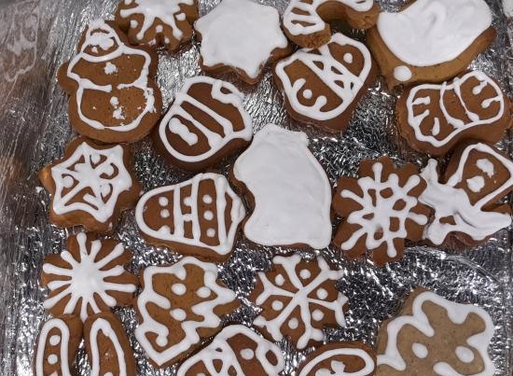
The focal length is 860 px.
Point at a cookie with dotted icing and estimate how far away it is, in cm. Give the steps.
Position in the image: (111, 86)
Edge pixels: (93, 20), (126, 141)
Size in pixels = √((126 - 93)² + (141 - 20)²) = 125 px
Actual size ≈ 7.2 cm
Distance from the camera = focal length · actual size / size in pixels = 860 · 7.2 / 125 = 49.5 cm
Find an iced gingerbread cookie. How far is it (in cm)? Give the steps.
Position in the image: (284, 190)
Edge pixels: (264, 127), (302, 247)
Size in pixels = √((302 - 264)² + (247 - 127)²) = 126 px
Actual size ≈ 7.1 cm
Distance from the camera = focal length · actual size / size in pixels = 860 · 7.1 / 126 = 48.5 cm
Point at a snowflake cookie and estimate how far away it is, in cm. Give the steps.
Position in the image: (380, 210)
Edge pixels: (357, 257), (407, 164)
Size in pixels = √((407 - 357)² + (257 - 164)²) = 106 px
Actual size ≈ 6.0 cm
Distance from the camera = focal length · actual size / size in pixels = 860 · 6.0 / 106 = 48.7 cm
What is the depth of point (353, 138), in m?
0.510
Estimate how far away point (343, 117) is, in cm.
49.7
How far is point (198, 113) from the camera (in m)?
0.495
